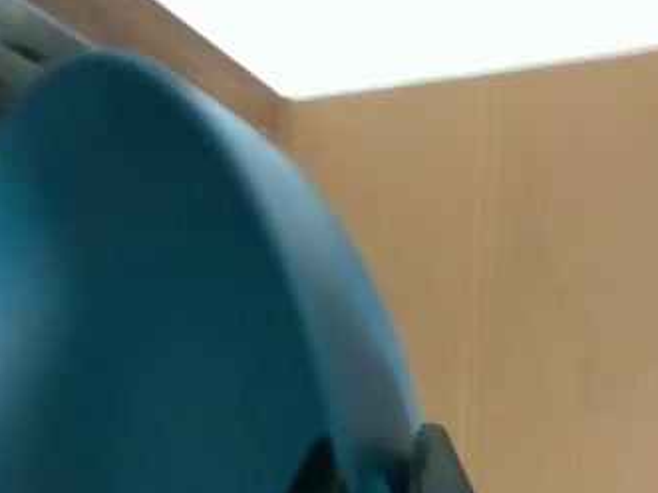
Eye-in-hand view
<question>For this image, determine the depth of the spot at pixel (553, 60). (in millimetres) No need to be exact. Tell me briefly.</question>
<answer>469 mm or so.</answer>
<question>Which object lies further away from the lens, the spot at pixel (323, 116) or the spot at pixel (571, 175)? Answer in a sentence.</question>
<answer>I think the spot at pixel (323, 116).</answer>
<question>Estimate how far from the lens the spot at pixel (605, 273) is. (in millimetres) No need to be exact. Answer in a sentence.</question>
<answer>The depth is 416 mm.</answer>
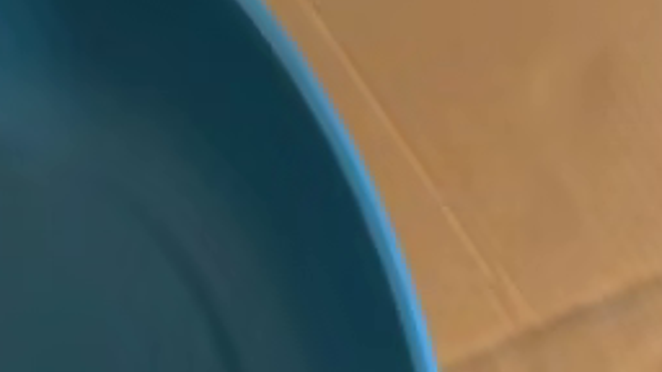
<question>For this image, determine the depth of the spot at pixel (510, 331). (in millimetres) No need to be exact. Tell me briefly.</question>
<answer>377 mm or so.</answer>
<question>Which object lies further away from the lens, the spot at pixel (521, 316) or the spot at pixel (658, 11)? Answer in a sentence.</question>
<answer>I think the spot at pixel (521, 316).</answer>
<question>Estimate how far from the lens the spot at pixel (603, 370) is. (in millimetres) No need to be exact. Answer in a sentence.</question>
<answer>The depth is 360 mm.</answer>
